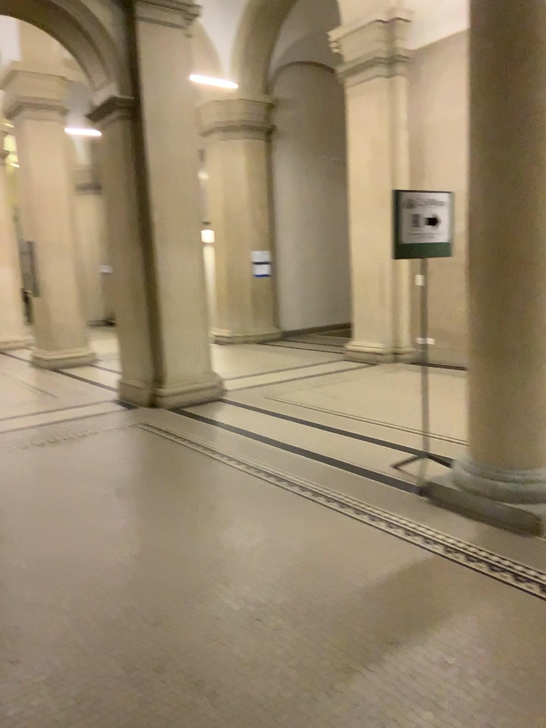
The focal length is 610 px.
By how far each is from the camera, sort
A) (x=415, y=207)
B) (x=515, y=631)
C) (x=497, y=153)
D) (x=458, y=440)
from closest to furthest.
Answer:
(x=515, y=631)
(x=497, y=153)
(x=415, y=207)
(x=458, y=440)

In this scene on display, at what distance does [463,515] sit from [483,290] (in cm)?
126

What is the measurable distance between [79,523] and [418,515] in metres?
1.93

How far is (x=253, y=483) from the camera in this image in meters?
4.04

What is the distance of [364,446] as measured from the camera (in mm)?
4691

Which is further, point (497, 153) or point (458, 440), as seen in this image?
point (458, 440)

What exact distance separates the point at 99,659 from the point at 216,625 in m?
0.45

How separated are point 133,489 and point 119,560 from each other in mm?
1034

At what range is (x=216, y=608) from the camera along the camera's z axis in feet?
8.30

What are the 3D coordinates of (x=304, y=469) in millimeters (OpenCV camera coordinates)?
(229, 800, 4277)

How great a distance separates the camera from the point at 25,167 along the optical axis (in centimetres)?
427

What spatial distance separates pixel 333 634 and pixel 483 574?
82 cm

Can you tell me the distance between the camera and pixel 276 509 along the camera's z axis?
11.7 feet

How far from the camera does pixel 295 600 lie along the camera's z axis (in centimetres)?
256

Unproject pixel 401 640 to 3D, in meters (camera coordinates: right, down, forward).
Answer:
(0.48, 1.06, 2.26)

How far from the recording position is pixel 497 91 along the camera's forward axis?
3090 millimetres

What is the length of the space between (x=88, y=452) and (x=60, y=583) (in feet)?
7.16

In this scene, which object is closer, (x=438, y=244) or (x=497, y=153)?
(x=497, y=153)

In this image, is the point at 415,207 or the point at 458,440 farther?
the point at 458,440

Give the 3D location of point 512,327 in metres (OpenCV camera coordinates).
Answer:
(1.24, -0.15, 3.14)

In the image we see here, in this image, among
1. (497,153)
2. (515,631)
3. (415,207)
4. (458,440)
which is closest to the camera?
(515,631)

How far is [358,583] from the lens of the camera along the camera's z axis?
2.68 metres

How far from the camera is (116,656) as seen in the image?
88.4 inches
